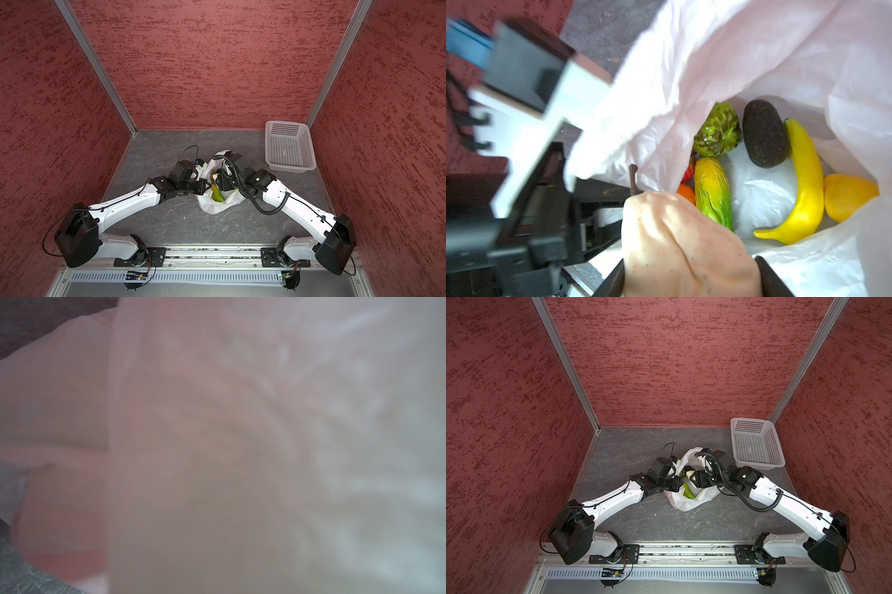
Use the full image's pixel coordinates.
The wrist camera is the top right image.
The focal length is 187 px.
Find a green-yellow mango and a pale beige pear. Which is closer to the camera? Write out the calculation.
Green-yellow mango: at (713, 190), depth ≈ 24.6 cm
Pale beige pear: at (685, 228), depth ≈ 8.3 cm
Comparison: 8.3 < 24.6
Closer: pale beige pear
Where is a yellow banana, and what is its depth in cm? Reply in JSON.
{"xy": [803, 184], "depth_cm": 23.0}
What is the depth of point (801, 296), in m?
0.171
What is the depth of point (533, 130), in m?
0.098
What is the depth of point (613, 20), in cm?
45.2
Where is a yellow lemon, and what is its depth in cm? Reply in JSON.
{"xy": [848, 196], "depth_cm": 20.3}
